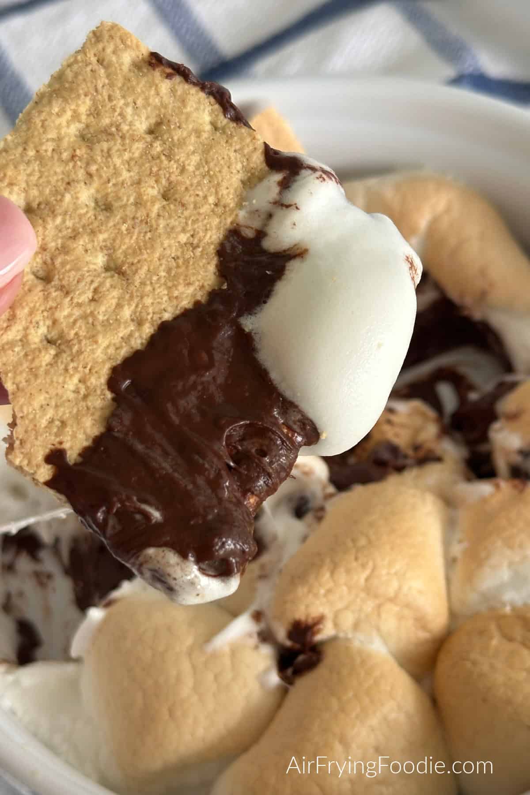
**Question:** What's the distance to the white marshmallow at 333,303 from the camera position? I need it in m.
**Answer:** 0.168 m

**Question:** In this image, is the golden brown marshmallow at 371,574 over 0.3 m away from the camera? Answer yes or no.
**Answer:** No

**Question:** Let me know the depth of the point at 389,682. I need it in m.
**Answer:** 0.207 m

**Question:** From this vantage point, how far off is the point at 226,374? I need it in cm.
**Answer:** 16.6 cm

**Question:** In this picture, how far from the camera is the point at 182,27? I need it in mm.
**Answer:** 306 mm

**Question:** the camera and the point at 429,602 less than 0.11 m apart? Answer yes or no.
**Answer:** No

